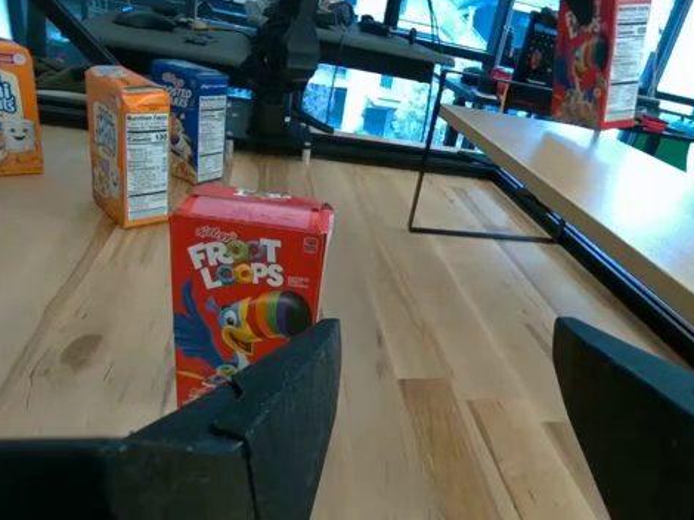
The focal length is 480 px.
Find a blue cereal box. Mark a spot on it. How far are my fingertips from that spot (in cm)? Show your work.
Where the fingertips would meet: pixel (454, 335), depth ≈ 10.9 cm
Blue cereal box: pixel (197, 84), depth ≈ 50.0 cm
Ahead = object depth - fingertip depth = 50.0 - 10.9 = 39.1 cm
Right of the fingertips ≈ -23.3 cm
Down from the fingertips ≈ -19.6 cm
Total distance = sqrt(ahead^2 + right^2 + down^2) = sqrt(39.1^2 + (-23.3)^2 + (-19.6)^2) = 49.6 cm
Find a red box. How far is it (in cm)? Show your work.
Position in the image: (248, 238)
Opposite edges: (173, 295), (319, 295)
Apparent span = 319 - 173 = 146 px
Physical span ≈ 7.2 cm
Depth = focal length * physical span / apparent span = 480 * 7.2 / 146 = 23.7 cm
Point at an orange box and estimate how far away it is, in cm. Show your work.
Position in the image: (127, 104)
Opposite edges: (127, 70), (127, 226)
Apparent span = 226 - 70 = 156 px
Physical span ≈ 13.5 cm
Depth = focal length * physical span / apparent span = 480 * 13.5 / 156 = 41.5 cm
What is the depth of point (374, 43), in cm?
107.4
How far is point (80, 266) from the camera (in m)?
0.37
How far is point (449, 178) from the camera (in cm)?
78.1
